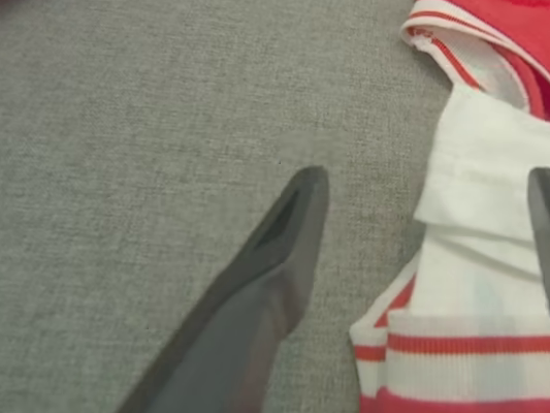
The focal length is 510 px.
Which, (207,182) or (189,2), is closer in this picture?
(207,182)

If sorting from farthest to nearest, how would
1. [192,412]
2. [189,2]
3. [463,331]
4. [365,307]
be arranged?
[189,2], [365,307], [463,331], [192,412]

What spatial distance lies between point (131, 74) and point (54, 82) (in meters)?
0.025

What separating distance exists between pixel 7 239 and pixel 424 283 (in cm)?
11.4

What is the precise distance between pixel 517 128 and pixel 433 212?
0.114 ft

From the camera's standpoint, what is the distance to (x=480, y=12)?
195 millimetres

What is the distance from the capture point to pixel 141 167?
0.171 meters

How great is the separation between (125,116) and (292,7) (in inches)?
3.40

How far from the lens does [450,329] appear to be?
116 millimetres

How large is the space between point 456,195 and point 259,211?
0.204 feet

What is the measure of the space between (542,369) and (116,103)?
0.512ft

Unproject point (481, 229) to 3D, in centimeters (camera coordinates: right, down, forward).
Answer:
(5.1, 0.6, 12.0)

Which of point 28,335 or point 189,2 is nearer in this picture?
point 28,335

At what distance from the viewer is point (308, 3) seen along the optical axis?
0.722 ft

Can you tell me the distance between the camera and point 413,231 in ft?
0.501

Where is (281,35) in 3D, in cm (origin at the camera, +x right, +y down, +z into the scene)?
(0.2, -7.0, 20.6)

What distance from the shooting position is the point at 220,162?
171mm

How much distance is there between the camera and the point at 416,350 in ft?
0.380

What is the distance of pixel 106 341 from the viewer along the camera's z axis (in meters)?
0.143

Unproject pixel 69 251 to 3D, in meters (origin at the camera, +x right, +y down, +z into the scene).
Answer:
(-0.054, 0.012, 0.157)

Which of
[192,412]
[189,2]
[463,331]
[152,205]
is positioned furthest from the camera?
[189,2]

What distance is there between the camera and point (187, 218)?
16.0 centimetres
